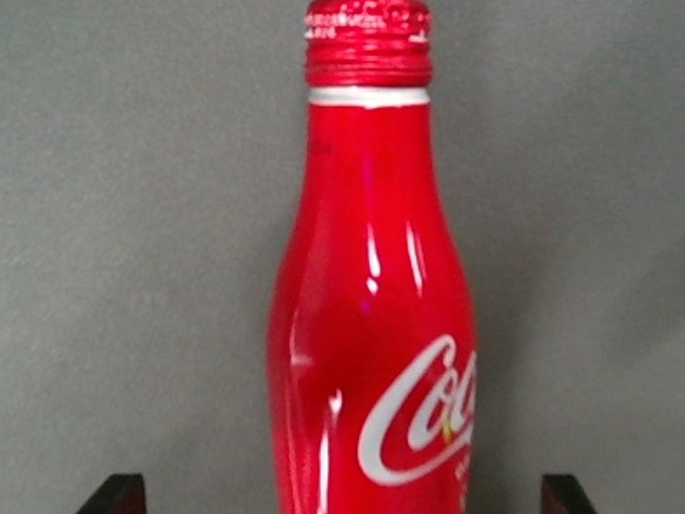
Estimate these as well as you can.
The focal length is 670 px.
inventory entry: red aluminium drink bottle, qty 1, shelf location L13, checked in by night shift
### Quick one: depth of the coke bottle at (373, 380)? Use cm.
13.6 cm

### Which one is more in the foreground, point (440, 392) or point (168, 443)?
point (440, 392)

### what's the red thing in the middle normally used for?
it's used to hold a soft drink for someone to drink.

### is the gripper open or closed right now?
it's open

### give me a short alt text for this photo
red coca-cola bottle against a plain grey surface

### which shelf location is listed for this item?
the shelf location listed is L13.

